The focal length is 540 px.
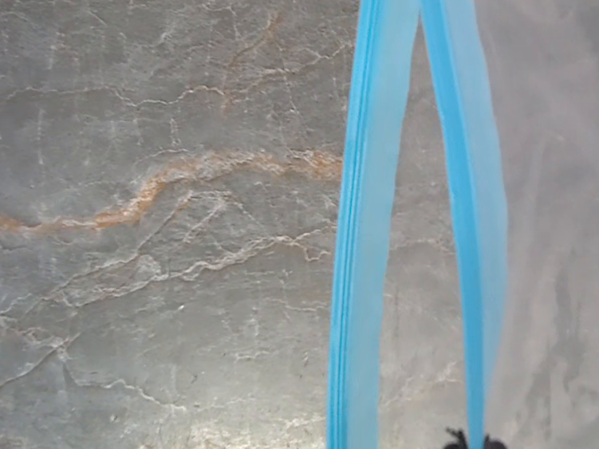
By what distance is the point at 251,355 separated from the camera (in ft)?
0.791

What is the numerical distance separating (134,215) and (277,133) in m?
0.067

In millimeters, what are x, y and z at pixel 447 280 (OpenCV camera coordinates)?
(60, 21, 214)

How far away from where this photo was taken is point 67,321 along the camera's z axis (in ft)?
0.872

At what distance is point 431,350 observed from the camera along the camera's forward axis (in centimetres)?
21.7

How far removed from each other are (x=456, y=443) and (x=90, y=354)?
0.204 m

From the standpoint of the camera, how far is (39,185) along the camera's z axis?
0.881 ft

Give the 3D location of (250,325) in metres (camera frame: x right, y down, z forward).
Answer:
(-0.016, 0.038, 0.241)

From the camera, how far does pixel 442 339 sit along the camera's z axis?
215 mm

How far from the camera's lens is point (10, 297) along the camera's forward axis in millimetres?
273

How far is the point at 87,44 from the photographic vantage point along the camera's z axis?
26.1cm

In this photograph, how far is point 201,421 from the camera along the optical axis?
0.248 m

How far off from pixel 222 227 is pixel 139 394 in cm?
7.1

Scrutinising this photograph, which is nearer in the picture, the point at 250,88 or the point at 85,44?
the point at 250,88

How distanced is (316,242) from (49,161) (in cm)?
11.7

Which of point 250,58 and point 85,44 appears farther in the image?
point 85,44

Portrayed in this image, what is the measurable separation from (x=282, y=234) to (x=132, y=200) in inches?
2.54

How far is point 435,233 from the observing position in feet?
0.703

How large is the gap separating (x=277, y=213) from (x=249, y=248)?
0.018 metres

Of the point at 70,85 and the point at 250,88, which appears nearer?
the point at 250,88

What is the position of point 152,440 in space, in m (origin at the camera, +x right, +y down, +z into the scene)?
(-0.053, 0.080, 0.255)
